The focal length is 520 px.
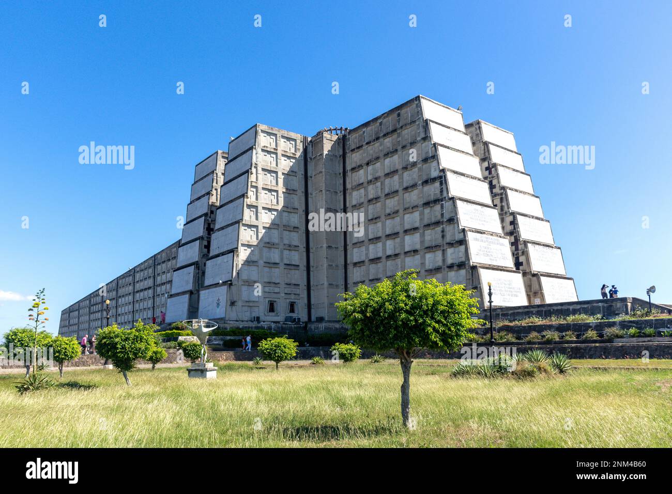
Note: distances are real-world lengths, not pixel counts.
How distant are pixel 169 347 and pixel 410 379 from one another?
2572 centimetres

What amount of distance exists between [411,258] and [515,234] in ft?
45.6

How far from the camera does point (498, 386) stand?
1981 centimetres

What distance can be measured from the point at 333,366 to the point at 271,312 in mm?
28665

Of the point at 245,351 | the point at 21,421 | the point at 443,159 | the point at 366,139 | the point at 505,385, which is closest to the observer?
the point at 21,421

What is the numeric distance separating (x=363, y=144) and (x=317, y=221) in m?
11.8

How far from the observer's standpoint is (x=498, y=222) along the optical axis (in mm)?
58469

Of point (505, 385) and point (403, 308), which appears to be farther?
point (505, 385)

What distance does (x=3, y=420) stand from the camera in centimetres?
1334

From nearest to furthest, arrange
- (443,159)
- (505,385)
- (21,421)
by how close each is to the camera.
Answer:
(21,421) < (505,385) < (443,159)

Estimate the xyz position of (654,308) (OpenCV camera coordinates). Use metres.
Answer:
(24.53, 4.71, 40.25)

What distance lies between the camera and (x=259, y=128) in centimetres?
6725

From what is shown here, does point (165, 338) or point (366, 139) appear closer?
point (165, 338)

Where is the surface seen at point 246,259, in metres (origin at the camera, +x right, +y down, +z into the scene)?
(-10.69, 1.46, 62.69)

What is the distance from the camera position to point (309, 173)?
7144cm

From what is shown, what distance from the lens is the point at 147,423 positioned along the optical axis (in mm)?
13359

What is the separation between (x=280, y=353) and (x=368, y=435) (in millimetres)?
24331

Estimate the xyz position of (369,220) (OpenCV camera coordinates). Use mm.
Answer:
(4200, -3354, 65875)

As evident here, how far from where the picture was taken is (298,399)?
18594mm

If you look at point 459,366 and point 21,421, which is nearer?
point 21,421

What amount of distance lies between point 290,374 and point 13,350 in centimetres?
1603

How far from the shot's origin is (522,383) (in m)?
20.6
